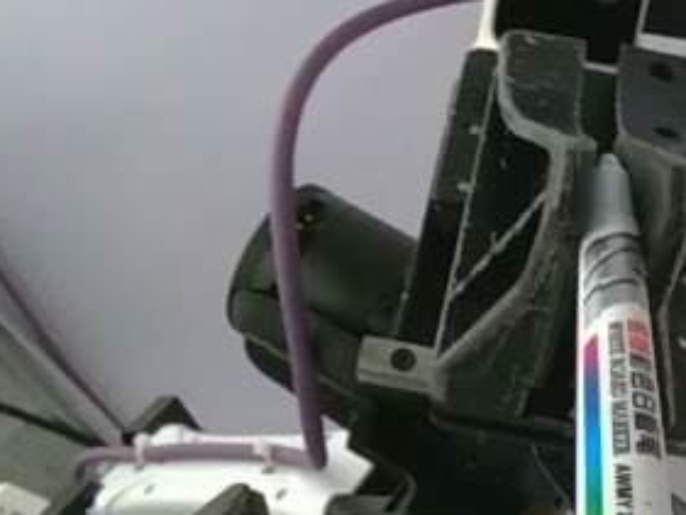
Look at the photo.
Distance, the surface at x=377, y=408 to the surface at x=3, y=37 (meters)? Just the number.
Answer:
0.522
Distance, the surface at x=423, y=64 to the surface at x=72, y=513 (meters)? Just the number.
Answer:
0.365
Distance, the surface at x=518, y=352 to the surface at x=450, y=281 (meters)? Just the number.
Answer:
0.057
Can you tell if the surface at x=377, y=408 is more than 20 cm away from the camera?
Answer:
Yep
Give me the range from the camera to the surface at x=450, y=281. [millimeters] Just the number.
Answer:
263
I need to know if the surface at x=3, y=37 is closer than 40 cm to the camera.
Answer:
Nope
